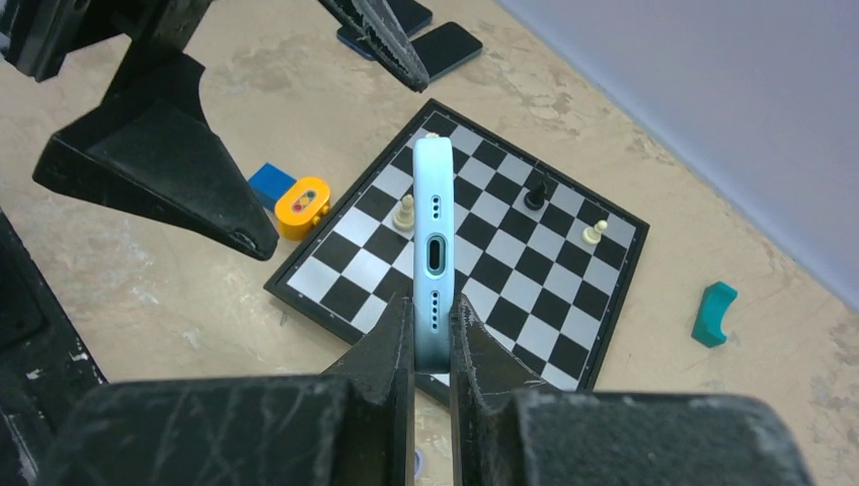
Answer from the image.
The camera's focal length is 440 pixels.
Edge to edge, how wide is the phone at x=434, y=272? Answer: 0.4 inches
